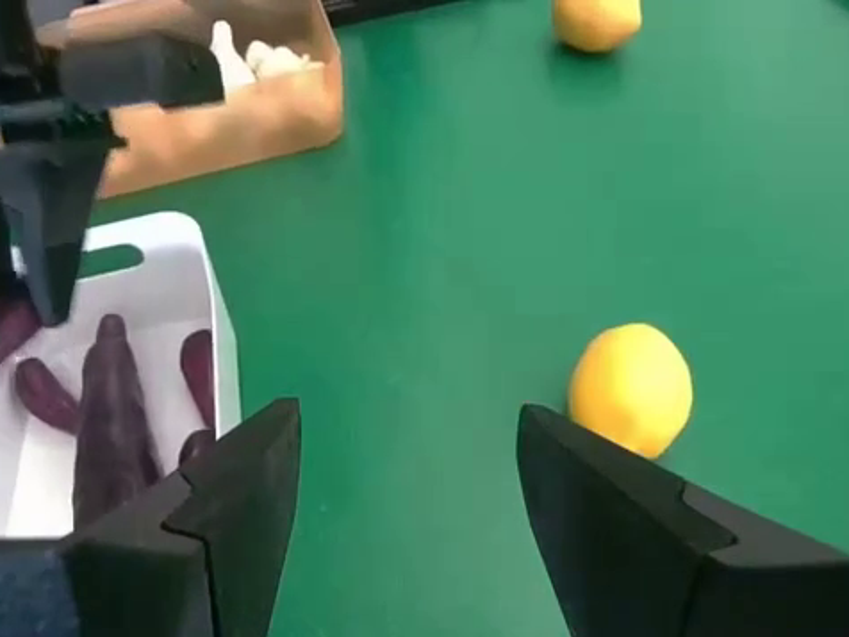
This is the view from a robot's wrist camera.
### gripper has to go left to reach the yellow fruit @ x=630, y=389?
No

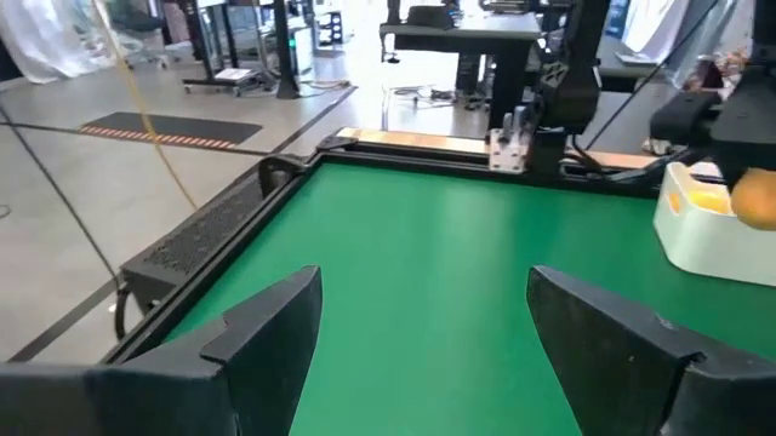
### gripper has to go left to reach the yellow fruit @ x=753, y=204?
No

